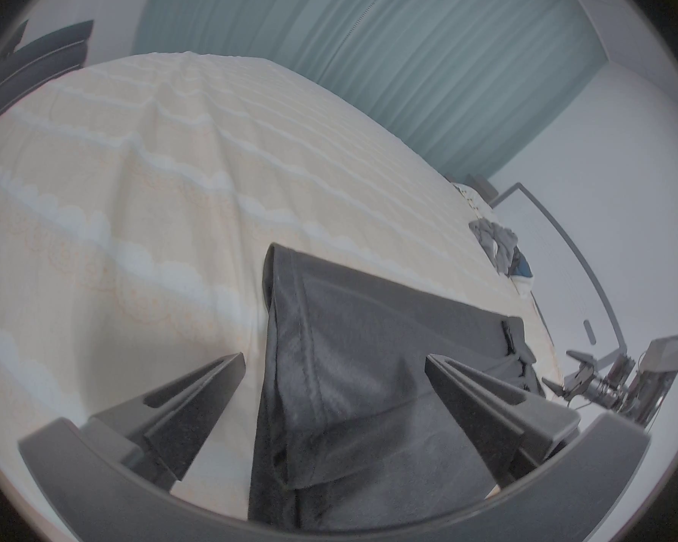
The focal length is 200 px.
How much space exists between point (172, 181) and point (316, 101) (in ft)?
1.813

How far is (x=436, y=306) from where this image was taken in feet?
0.633

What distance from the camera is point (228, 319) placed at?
8.6 cm

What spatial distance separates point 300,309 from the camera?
104 mm

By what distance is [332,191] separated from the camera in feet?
0.666

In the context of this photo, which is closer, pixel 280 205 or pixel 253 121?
pixel 280 205

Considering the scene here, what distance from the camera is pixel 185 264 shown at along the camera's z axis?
0.085m

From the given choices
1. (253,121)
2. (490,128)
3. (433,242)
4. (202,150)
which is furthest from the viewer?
(490,128)

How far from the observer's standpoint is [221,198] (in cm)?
11.5

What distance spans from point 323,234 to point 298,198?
0.137 ft

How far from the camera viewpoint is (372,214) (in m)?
0.226

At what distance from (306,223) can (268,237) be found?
0.128 ft

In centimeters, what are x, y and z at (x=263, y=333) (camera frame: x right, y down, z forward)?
(-3.8, 3.2, 9.3)

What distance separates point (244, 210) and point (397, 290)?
13.9 centimetres

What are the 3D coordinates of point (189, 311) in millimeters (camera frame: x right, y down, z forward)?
(-69, 19, 77)

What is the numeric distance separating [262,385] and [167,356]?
0.044 m

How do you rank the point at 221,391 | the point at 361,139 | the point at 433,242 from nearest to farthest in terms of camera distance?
the point at 221,391 < the point at 433,242 < the point at 361,139

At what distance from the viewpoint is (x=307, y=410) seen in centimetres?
8.0

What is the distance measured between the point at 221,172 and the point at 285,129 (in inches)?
6.42

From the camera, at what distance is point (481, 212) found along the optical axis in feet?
3.674

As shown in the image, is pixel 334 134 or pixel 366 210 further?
pixel 334 134

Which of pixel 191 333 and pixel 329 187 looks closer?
pixel 191 333

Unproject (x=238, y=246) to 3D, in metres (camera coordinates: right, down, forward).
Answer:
(-0.059, -0.014, 0.108)
